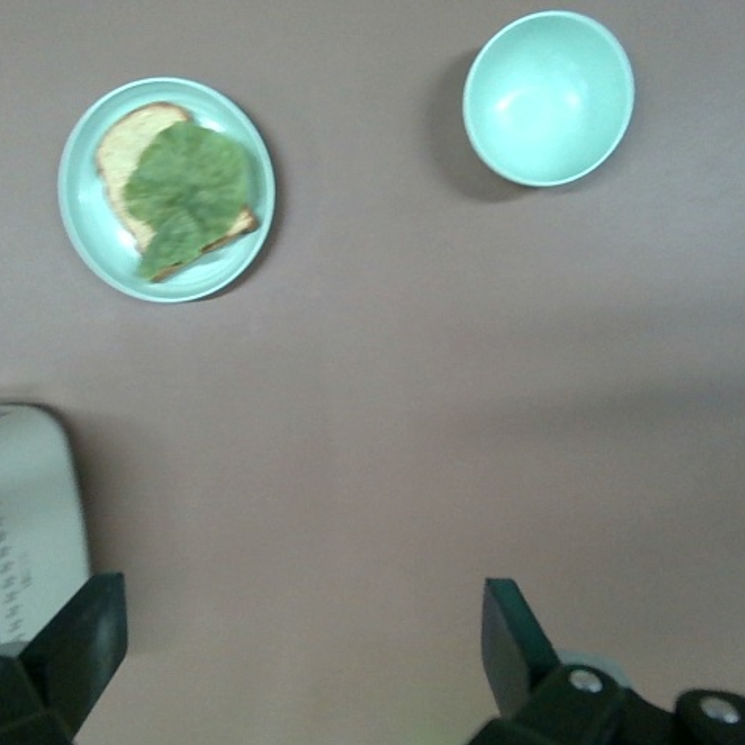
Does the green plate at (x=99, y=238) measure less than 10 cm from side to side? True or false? False.
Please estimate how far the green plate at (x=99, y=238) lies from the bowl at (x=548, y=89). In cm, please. Roughly 43.4 cm.
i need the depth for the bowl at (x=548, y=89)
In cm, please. Roughly 53.3 cm.
